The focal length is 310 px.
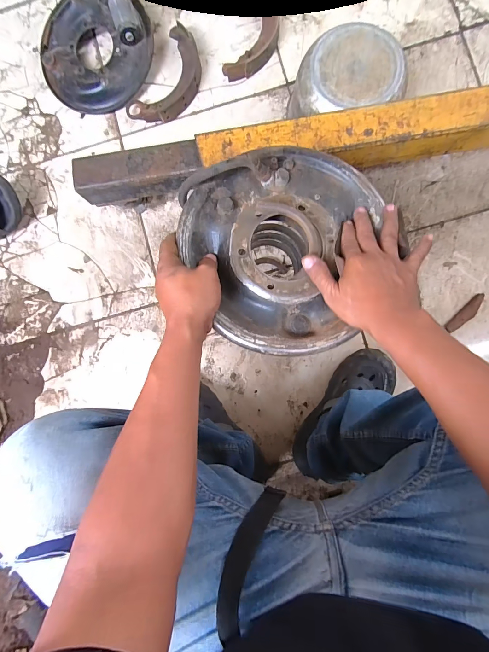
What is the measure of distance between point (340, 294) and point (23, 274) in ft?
2.397

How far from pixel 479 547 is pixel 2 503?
0.409 meters

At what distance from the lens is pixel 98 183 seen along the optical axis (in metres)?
0.544

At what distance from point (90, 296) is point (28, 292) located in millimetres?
150

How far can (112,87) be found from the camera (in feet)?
2.233

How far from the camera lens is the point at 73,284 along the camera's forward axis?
2.351ft

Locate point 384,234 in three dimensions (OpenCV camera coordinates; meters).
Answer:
(0.168, -0.110, 0.372)

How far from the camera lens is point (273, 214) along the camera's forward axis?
1.287ft

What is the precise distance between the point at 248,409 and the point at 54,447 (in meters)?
0.449

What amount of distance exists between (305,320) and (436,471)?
8.09 inches

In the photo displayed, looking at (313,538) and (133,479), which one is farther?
(313,538)

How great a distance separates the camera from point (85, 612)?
7.59 inches

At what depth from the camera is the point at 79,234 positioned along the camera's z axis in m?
0.713

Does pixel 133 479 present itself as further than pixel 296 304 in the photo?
No

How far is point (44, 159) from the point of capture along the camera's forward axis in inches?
28.82

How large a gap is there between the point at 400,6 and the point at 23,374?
1179 millimetres

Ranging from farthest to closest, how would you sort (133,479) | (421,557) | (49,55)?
(49,55) > (421,557) > (133,479)

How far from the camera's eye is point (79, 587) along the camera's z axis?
203 millimetres

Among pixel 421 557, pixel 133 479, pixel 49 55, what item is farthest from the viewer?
pixel 49 55

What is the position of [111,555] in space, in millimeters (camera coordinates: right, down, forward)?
(-92, 158, 214)

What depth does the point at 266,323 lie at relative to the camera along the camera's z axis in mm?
386

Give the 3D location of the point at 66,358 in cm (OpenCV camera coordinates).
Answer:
(-40.6, 7.3, 70.7)

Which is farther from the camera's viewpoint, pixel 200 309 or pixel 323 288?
pixel 323 288
